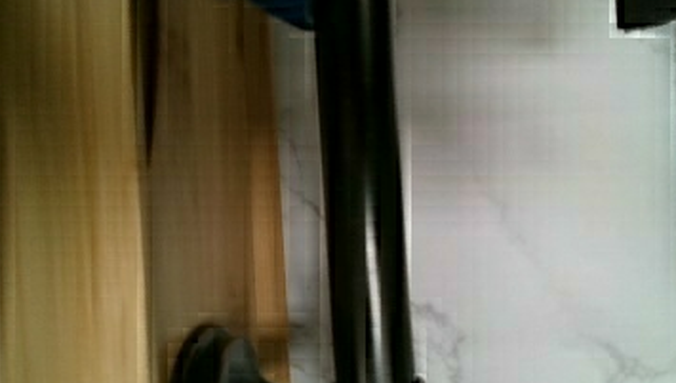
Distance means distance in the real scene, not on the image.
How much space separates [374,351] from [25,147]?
0.300 feet

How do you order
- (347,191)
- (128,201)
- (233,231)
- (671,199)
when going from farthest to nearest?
(671,199), (233,231), (347,191), (128,201)

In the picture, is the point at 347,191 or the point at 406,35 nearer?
the point at 347,191

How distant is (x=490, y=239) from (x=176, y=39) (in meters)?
0.142

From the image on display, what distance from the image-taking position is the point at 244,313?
20.3 cm

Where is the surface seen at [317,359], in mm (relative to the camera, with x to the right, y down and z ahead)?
(-8, 68, 239)

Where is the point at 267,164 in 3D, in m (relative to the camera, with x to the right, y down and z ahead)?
(-0.028, -0.011, 0.232)

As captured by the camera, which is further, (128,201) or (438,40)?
(438,40)

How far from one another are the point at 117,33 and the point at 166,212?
0.146 feet

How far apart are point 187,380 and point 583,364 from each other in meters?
0.157

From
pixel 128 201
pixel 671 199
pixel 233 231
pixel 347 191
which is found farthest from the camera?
pixel 671 199

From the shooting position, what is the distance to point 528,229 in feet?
0.759

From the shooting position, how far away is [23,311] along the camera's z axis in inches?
4.60

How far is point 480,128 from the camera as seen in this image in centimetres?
23.5

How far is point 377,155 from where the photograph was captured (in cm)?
15.1

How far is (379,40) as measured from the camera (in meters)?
0.153

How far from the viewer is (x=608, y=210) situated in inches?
8.94

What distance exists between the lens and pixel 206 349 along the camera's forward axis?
153 mm

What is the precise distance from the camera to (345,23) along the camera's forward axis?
151 millimetres

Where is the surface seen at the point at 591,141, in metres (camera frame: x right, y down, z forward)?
(0.099, -0.019, 0.228)

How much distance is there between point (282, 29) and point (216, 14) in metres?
0.059

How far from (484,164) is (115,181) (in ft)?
0.515

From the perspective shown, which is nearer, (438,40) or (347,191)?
(347,191)
